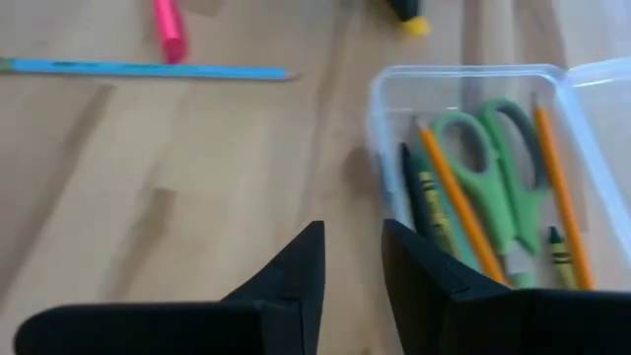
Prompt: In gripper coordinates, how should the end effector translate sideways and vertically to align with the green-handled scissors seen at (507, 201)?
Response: Shift 10.0 cm right and 2.3 cm down.

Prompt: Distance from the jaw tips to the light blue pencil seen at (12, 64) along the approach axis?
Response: I'd say 10.5 cm.

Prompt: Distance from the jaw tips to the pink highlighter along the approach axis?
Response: I'd say 12.5 cm.

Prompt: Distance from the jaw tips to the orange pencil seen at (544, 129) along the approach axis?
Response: I'd say 10.3 cm.

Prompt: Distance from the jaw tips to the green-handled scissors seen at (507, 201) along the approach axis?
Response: I'd say 7.7 cm.

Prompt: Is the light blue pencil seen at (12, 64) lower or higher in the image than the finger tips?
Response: In the image, the light blue pencil seen at (12, 64) appears higher than the finger tips.

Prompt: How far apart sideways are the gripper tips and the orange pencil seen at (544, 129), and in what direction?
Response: I'd say 13.0 cm right.

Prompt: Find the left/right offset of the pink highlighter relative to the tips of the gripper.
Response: It comes to 10.5 cm left.

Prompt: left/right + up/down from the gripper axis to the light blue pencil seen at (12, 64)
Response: Go 19.4 cm left and 5.4 cm up.

